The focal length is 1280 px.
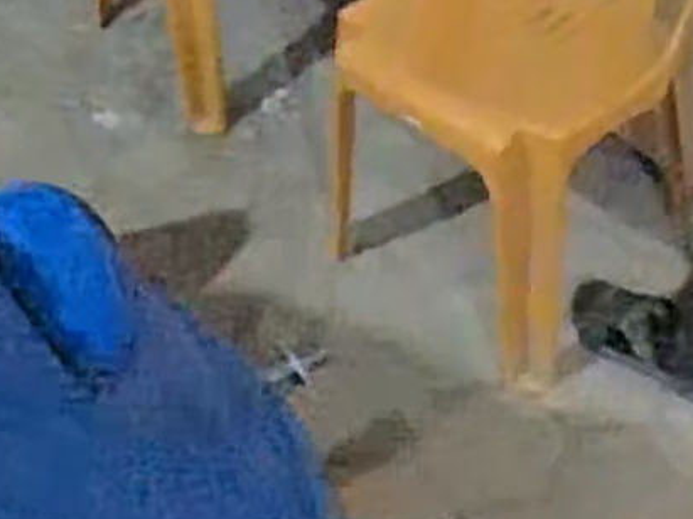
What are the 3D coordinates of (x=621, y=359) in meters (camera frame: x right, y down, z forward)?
(0.380, 0.139, 1.747)

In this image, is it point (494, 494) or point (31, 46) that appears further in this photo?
point (31, 46)

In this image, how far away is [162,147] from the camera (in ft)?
6.980

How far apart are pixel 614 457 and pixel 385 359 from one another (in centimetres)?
46.1

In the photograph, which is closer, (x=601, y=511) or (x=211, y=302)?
(x=601, y=511)

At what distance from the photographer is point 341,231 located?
191.8 cm

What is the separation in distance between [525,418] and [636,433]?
0.149 m

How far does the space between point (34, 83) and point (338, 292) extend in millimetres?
686

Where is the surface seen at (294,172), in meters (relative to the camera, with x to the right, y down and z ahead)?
(-0.085, -0.143, 2.119)

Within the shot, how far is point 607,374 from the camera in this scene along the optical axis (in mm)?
1730

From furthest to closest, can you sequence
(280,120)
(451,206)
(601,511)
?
1. (280,120)
2. (451,206)
3. (601,511)

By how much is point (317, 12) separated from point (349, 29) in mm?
755

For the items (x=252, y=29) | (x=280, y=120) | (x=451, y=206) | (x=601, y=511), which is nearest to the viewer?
(x=601, y=511)

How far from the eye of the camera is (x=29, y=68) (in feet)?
7.506

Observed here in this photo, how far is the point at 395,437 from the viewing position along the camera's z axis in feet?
5.670

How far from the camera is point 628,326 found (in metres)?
1.773

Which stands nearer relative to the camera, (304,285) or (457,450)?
(457,450)

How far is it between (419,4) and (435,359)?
55.2cm

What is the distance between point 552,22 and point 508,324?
41.3 centimetres

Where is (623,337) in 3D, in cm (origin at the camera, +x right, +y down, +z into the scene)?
(38.6, 11.0, 176.5)

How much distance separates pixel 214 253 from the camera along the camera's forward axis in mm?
1986

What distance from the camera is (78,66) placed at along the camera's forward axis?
2.261 m

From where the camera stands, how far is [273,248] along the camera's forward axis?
80.72 inches
